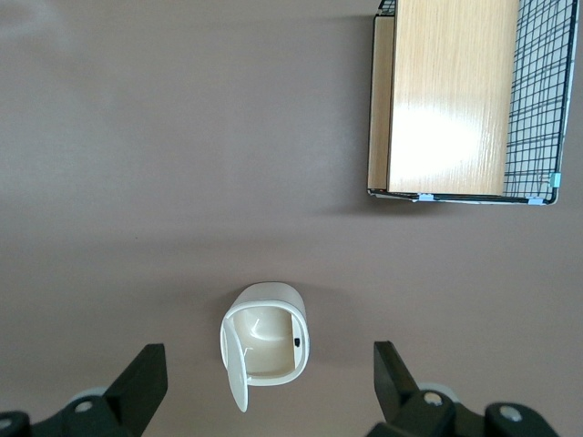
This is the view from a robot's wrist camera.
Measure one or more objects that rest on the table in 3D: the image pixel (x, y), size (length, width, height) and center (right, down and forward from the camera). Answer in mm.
- white lidded container: [265, 340]; [137, 130, 177]; [-39, 185, 573] mm

